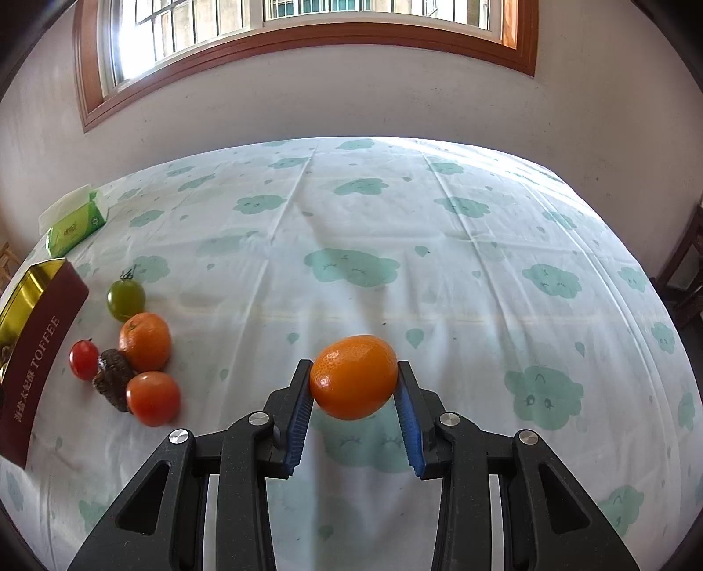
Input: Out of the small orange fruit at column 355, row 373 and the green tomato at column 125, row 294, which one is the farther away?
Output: I'd go with the green tomato.
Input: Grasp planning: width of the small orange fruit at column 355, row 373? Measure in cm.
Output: The small orange fruit at column 355, row 373: about 3.5 cm.
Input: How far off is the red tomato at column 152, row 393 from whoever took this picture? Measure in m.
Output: It's roughly 0.109 m from the lens.
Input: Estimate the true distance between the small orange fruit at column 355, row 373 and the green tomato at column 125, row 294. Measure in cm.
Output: It's about 18.7 cm.
